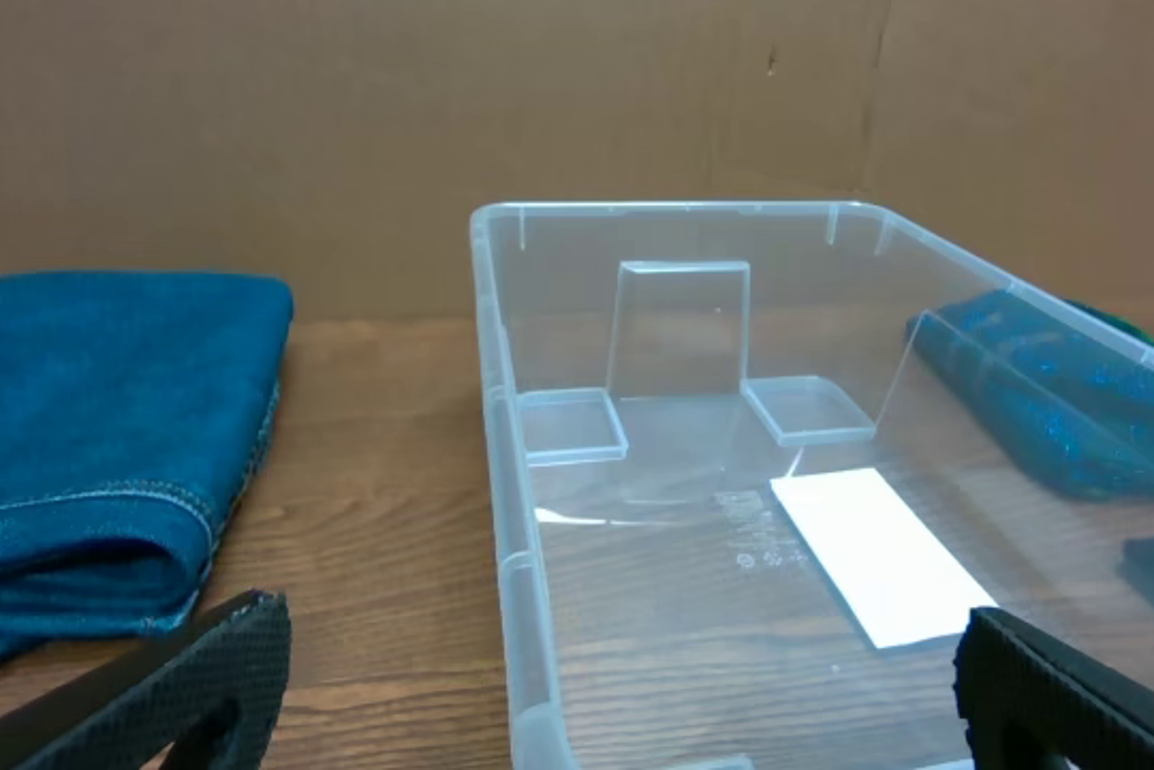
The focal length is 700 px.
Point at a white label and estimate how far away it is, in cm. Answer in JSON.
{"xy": [909, 591], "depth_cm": 34.0}
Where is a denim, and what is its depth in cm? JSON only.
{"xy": [107, 371], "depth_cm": 38.4}
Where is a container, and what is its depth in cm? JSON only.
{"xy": [734, 345], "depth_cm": 48.6}
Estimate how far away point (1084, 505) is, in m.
0.335
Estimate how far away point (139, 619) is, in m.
0.285
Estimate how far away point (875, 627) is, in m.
0.319
